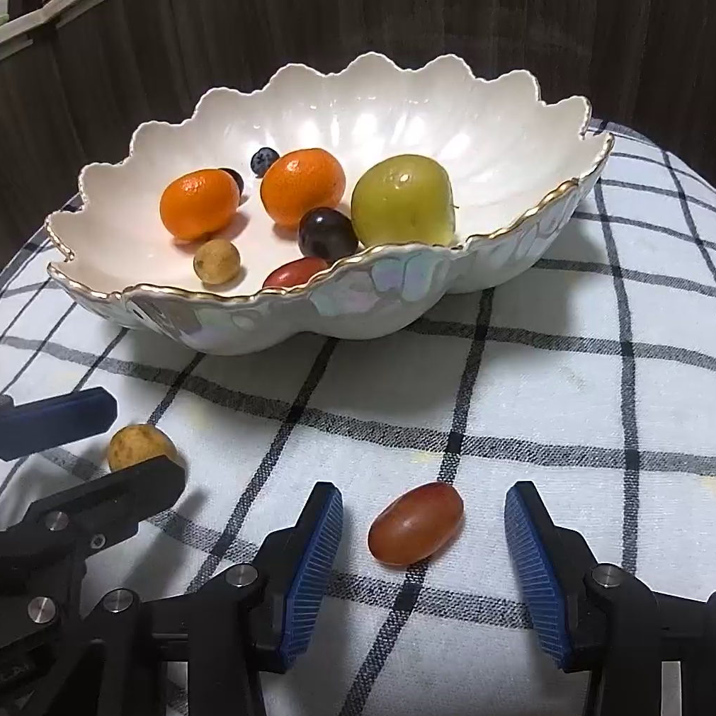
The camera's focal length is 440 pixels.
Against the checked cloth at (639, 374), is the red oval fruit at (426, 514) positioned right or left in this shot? Left
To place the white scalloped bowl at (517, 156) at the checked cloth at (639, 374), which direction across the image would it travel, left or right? Right
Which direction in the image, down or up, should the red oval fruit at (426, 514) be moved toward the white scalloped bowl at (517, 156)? Up
